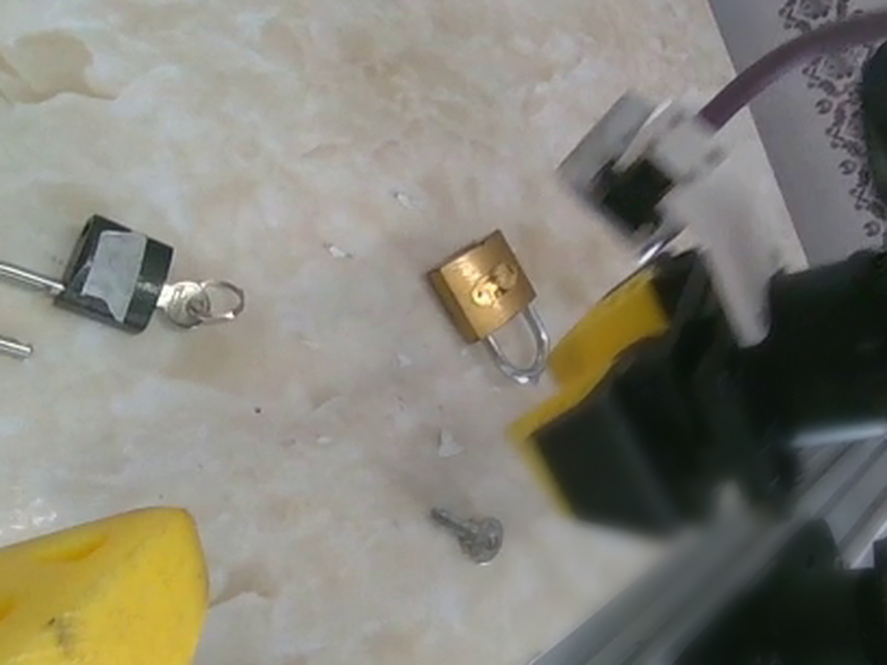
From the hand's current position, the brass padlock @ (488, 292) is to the left.
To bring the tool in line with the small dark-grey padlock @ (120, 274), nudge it left.
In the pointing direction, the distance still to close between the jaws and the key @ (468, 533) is 20.6 cm.
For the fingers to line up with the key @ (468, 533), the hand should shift 3.5 cm left.
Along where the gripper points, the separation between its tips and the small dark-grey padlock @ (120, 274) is 17.7 cm.
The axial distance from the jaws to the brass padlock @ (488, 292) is 28.6 cm.
